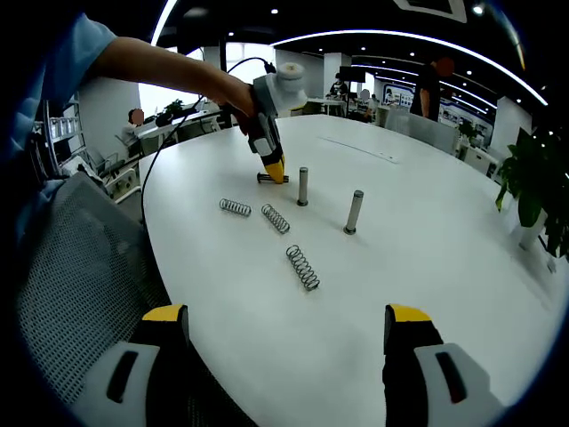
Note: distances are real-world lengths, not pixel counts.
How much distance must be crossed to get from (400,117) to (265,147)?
1022mm

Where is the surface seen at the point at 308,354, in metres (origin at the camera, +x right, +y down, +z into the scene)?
(0.016, 0.107, 0.122)

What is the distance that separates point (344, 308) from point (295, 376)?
7.7cm

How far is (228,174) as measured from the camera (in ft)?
1.225

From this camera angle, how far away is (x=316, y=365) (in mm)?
114

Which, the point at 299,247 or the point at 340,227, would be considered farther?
the point at 340,227

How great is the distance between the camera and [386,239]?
0.731 ft

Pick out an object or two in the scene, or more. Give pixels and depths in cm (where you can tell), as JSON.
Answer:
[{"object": "mesh chair", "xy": [81, 268]}, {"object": "springs", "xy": [302, 268], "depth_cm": 18.2}]

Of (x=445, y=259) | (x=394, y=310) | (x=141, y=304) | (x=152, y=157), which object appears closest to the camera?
(x=394, y=310)

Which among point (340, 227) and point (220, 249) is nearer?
point (220, 249)

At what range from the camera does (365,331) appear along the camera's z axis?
0.134m

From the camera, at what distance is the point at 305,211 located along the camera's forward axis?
27.1 cm

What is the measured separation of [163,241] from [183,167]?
0.285 metres

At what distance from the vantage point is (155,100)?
2563 mm

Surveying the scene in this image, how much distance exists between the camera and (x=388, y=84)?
4.534m

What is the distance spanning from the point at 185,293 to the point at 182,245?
0.075 metres

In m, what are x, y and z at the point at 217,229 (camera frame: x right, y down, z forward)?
(-0.094, 0.013, 0.239)

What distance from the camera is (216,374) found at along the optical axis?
10.4cm
